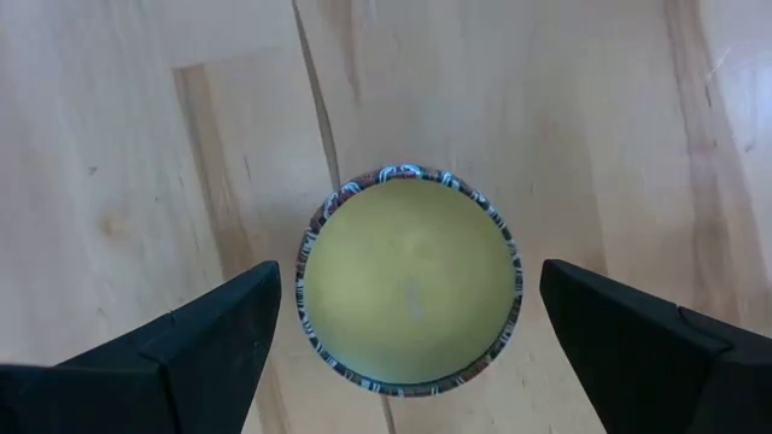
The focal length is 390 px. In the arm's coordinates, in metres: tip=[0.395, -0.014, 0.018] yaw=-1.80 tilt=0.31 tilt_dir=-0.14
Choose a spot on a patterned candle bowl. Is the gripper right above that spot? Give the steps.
Patterned candle bowl: pixel (409, 279)
Spot straight below the gripper: (421, 281)
Gap right in the image ≈ -0.003 m
Gap up in the image ≈ 0.001 m
Image right, in the arm's axes = (cos(yaw), sin(yaw)) = (cos(-1.80), sin(-1.80)) = (-0.227, -0.974)
Image up, in the arm's axes = (-sin(yaw), cos(yaw)) = (0.974, -0.227)
Move = gap right × image right + gap up × image up = -0.003 × (-0.227, -0.974) + 0.001 × (0.974, -0.227) = (0.002, 0.003) m
New position = tip + move = (0.395, -0.014) + (0.002, 0.003) = (0.397, -0.011) m
Distance to move = √(0.002² + 0.003²) = 0.004 m
Lined up (within 0.02 m)? 0.004 < 0.02, so yes
